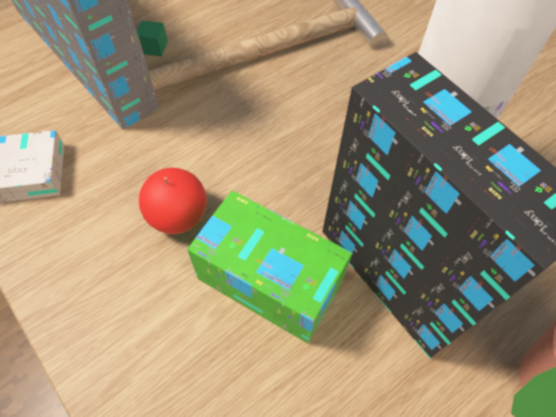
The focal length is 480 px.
Input: Which one is more in the foreground, the box at [438, 202] or the hammer at [273, 43]?
Output: the box
Input: Give me the direct distance from the block at [152, 37] to the hammer at [273, 43]. (in cm)
Output: 15.4 cm
Input: how far is it the box at [438, 202] to point [109, 182]
(in cm)
Output: 37.1 cm
Input: For this image, determine the depth of the block at [152, 37]. (in cm)
Output: 60.7 cm
Input: What depth does the camera see point [137, 105] at? (in cm)
Output: 55.9 cm
Input: What depth does the camera see point [109, 182] at? (in cm)
Output: 53.4 cm
Input: camera to point [83, 52] distance pls
(in cm)
Output: 48.9 cm
Input: Ranking point [467, 160] and point [199, 236] by distance from the camera, which comes out farther?
Output: point [199, 236]
